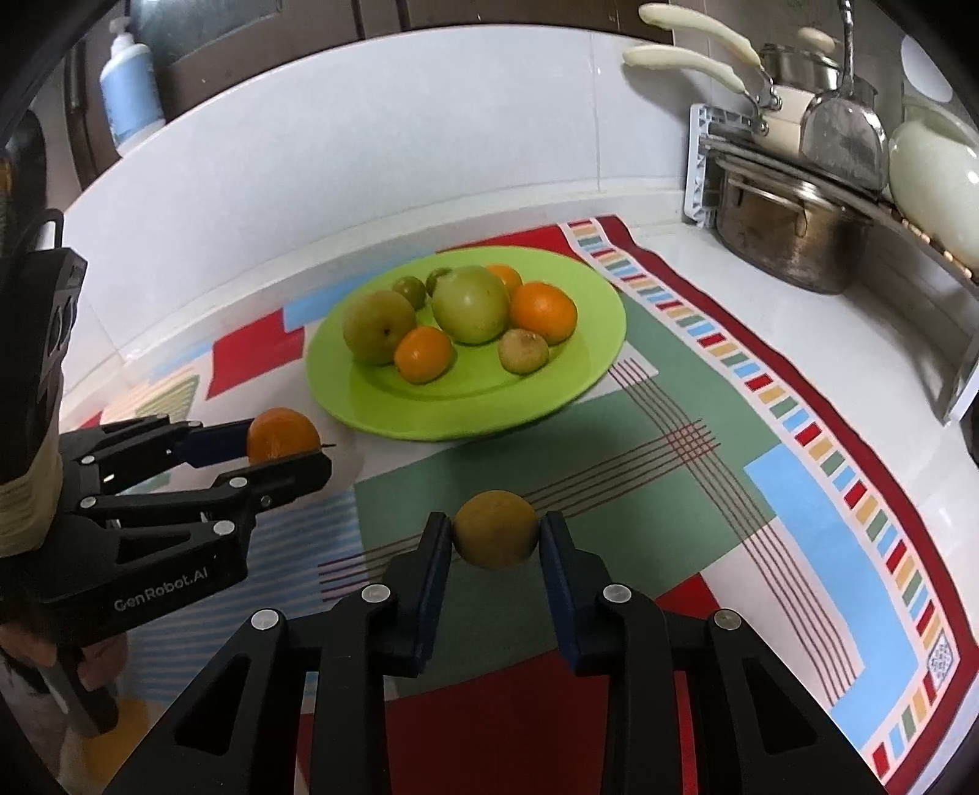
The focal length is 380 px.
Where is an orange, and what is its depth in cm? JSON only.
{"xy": [538, 307], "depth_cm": 21.3}
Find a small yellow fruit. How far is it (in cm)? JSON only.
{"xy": [494, 531], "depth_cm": 11.0}
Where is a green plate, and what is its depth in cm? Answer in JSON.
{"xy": [477, 399], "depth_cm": 20.1}
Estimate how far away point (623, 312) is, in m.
0.23
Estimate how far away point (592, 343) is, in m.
0.22
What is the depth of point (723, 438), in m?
0.18
